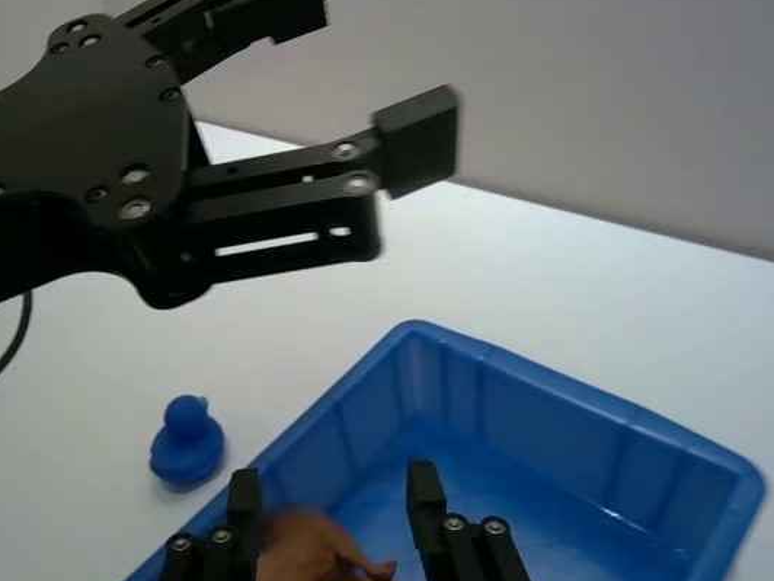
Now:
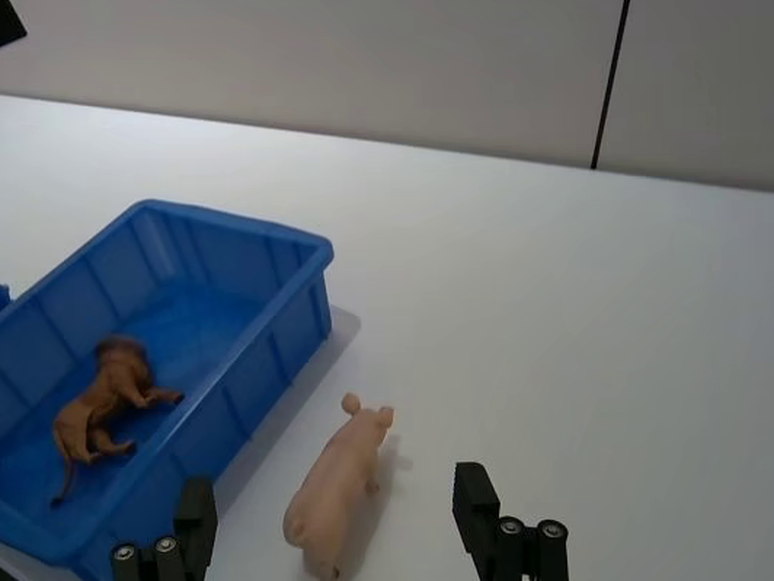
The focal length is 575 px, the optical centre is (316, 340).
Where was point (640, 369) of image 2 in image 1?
out of view
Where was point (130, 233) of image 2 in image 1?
[389, 363]
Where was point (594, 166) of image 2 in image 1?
out of view
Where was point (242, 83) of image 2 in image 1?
[495, 134]
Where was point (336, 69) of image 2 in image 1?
[650, 134]
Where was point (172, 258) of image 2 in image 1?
[429, 392]
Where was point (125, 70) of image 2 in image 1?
[338, 99]
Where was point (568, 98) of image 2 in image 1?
out of view
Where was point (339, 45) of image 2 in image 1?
[667, 105]
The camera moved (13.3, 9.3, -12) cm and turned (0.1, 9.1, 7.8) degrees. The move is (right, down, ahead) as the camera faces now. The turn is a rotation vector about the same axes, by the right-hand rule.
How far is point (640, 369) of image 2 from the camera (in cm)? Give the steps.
Same point in image 1: out of view, so can't triangulate
Estimated depth ≈ 35.0 cm
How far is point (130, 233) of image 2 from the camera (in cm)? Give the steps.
Same point in image 1: (389, 363)
Lens distortion: small
Corrected for the turn = (389, 363) rotated by (-0.1, -9.1, -7.8) degrees = (300, 360)
Disparity in x = 300 - 130 = 170 px
Pixels from centre = 300 - 316 = -16 px
Depth = (focal length * move right - pixels from centre * move ahead) / disparity = (575 * 13.3 - (-16) * (-12)) / 170 = (7647.5 - 192) / 170 = 7455.5 / 170 = 43.9 cm
